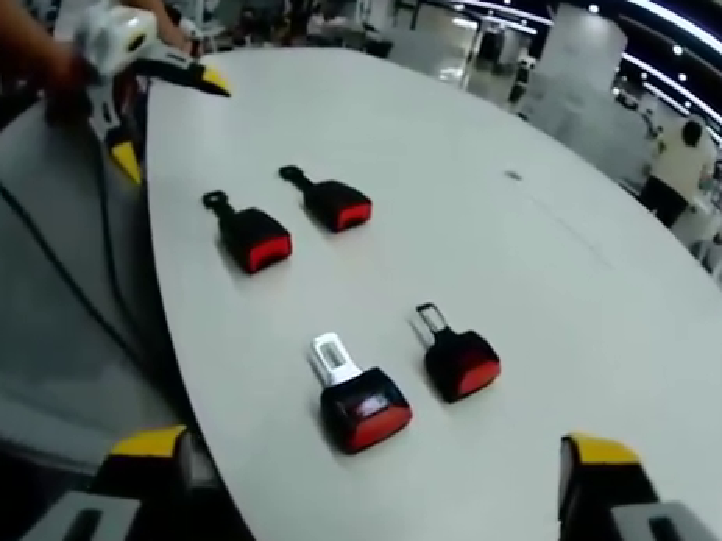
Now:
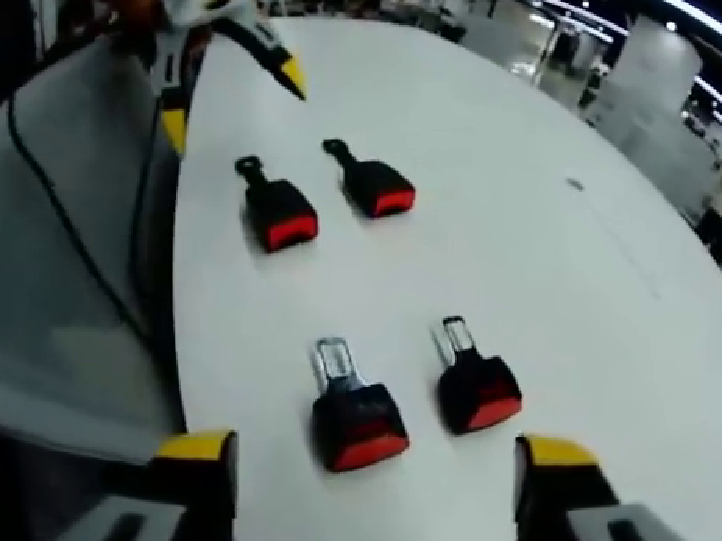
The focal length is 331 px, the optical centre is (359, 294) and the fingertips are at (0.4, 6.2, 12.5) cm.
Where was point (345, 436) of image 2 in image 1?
[354, 420]
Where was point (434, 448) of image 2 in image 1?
[432, 417]
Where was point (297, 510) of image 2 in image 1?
[323, 494]
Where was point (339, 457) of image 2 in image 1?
[352, 439]
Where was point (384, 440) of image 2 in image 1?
[390, 417]
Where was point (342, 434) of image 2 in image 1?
[351, 418]
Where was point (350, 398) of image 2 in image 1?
[351, 385]
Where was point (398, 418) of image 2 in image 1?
[399, 395]
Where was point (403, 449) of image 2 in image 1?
[407, 422]
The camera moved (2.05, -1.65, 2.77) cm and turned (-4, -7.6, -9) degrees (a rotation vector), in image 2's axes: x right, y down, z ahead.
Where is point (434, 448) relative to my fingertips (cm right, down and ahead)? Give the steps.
Same point in image 1: (432, 417)
Lens distortion: too large to triangulate
Depth ≈ 19.6 cm
Right of the camera ≈ 4.9 cm
Down from the camera ≈ 10.1 cm
Offset = (right, down, depth) − fingertips = (4.9, 10.1, 19.6) − (0.4, 6.2, 12.5) = (4.5, 3.9, 7.1) cm
Between the fingers? no
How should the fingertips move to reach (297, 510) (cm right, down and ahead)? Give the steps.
Same point in image 1: (323, 494)
Lens distortion: too large to triangulate
Depth ≈ 16.1 cm
Right of the camera ≈ -3.7 cm
Down from the camera ≈ 12.7 cm
Offset = (right, down, depth) − fingertips = (-3.7, 12.7, 16.1) − (0.4, 6.2, 12.5) = (-4.1, 6.5, 3.6) cm
Between the fingers? no
